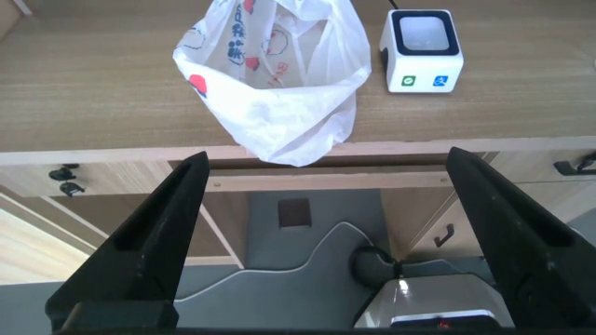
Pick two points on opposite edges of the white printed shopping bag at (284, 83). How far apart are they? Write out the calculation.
Real span ≈ 22.3 cm
Opposite edges: (190, 83), (362, 83)
Span in the image = 362 - 190 = 172 px
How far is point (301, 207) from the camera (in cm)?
112.9
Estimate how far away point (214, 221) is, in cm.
71.3
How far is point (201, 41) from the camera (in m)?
0.380
